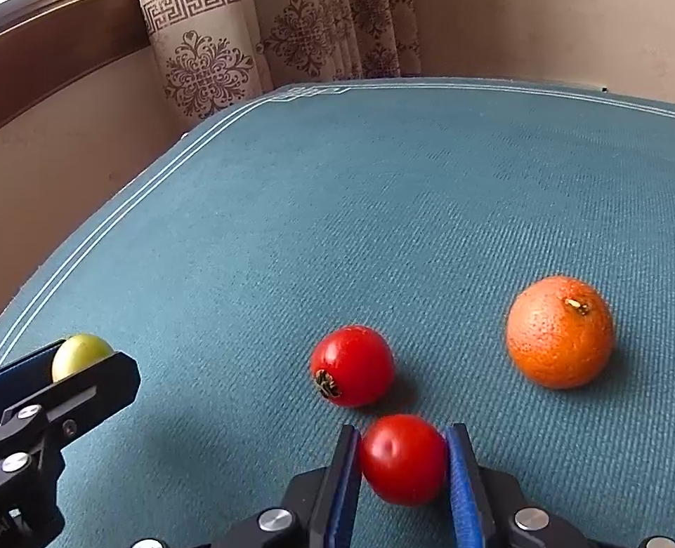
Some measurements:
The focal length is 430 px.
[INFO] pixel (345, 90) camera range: 0.446 meters
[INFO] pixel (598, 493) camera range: 0.104 meters
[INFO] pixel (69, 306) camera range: 0.251 meters
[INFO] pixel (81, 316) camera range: 0.237 meters
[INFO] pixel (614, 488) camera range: 0.103 meters
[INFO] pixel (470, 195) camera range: 0.235 meters
